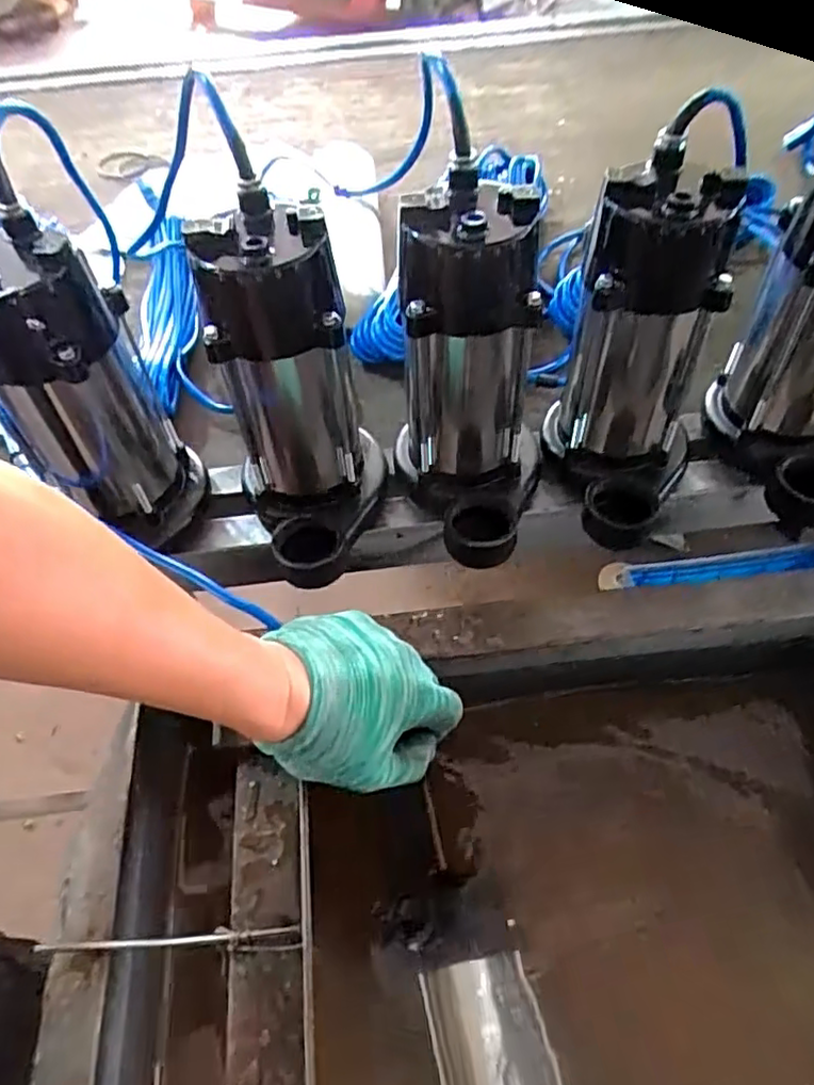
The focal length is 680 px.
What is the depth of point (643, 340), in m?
0.442
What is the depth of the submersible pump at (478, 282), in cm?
49.4
